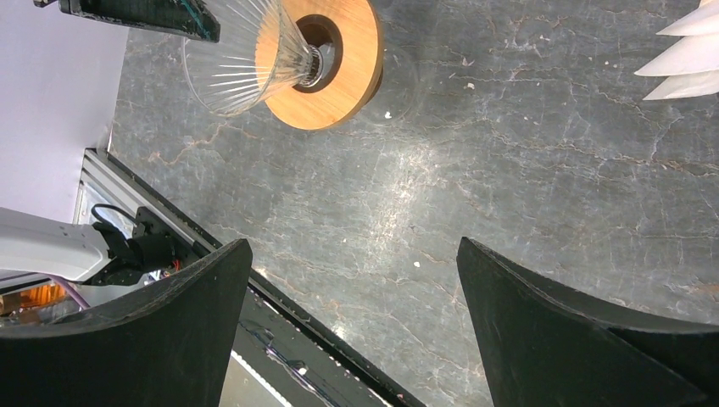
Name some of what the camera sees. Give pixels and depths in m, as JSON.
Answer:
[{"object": "filter", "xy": [688, 55], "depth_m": 0.275}]

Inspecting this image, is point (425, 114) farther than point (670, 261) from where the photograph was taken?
Yes

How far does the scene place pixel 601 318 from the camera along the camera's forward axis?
71mm

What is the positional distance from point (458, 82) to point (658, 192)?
20.7cm

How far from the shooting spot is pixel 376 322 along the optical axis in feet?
1.509

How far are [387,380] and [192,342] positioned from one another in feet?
1.401

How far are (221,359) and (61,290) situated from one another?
995 millimetres

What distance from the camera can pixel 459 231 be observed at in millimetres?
398

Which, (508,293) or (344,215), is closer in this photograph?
(508,293)

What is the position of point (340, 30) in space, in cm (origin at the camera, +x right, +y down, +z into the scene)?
(-1.4, -13.4, 28.1)

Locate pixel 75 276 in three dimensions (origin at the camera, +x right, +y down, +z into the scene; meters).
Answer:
(-0.371, 0.095, 0.475)

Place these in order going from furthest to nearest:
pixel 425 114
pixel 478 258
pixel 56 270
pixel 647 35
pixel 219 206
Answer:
pixel 219 206 → pixel 56 270 → pixel 425 114 → pixel 647 35 → pixel 478 258

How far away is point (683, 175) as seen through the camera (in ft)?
0.996

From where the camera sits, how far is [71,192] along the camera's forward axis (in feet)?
2.539

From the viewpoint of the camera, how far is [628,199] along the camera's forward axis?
0.323 meters

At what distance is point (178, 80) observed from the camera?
59.1 centimetres

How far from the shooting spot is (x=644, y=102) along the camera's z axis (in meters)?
0.311

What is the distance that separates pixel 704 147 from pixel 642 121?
0.048m
